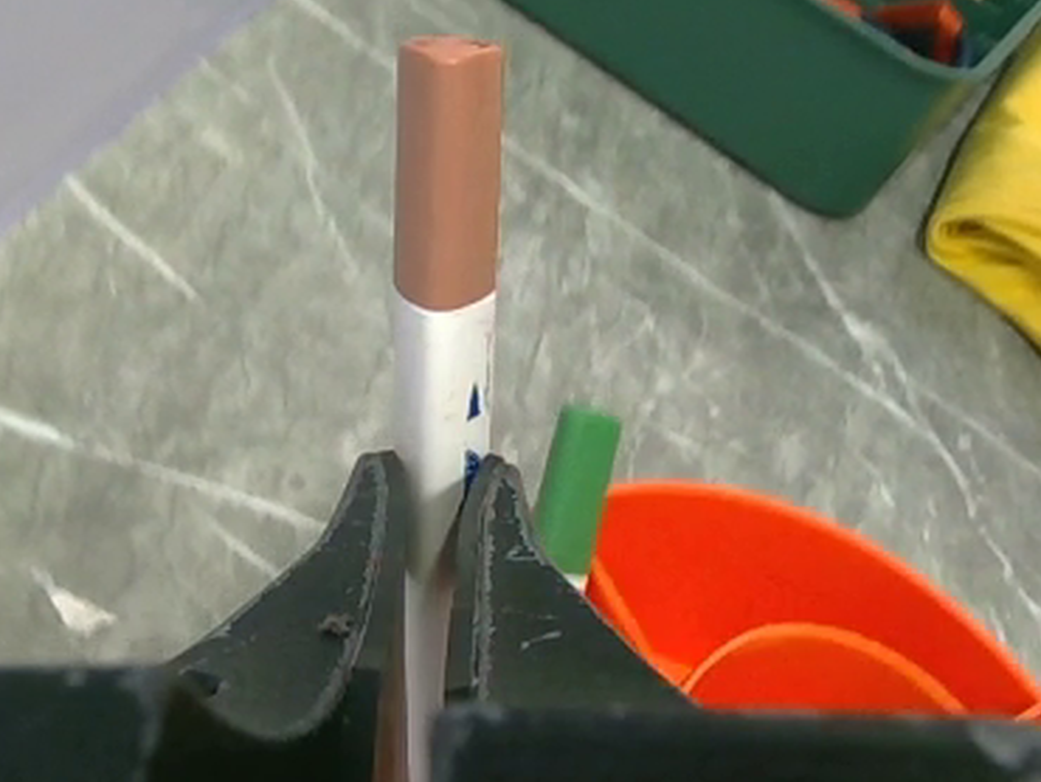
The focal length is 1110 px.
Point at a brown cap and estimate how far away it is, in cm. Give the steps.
Position in the image: (454, 80)
Endpoints: (445, 308), (451, 38)
Span in pixels = sqrt((451 - 445)**2 + (308 - 38)**2) = 270 px
Actual span ~ 3.1 cm
Depth = focal length * actual span / span in pixels = 1110 * 3.1 / 270 = 12.7 cm
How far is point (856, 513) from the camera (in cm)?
36.0
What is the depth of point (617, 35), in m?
0.466
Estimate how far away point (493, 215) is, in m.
0.133
